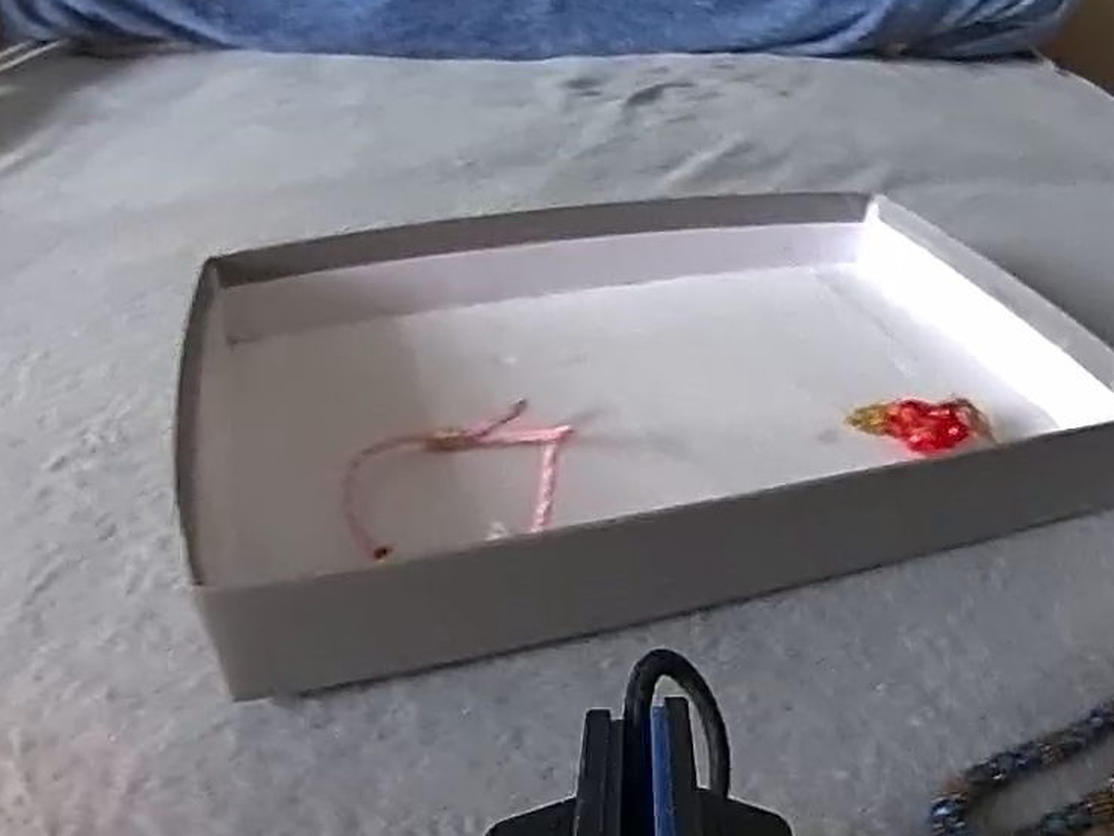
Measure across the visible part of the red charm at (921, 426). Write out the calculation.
Real span ≈ 4.6 cm
Opposite edges: (851, 426), (989, 426)
Apparent span = 989 − 851 = 138 px
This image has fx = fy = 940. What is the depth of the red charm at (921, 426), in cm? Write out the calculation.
Depth = focal length × real span ÷ apparent span = 940 × 4.6 ÷ 138 = 31.3 cm
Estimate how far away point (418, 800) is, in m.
0.184
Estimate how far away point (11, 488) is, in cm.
25.2
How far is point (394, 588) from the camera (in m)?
0.189
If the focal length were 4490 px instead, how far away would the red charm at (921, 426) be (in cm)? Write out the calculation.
Depth = focal length × real span ÷ apparent span = 4490 × 4.6 ÷ 138 = 149.7 cm
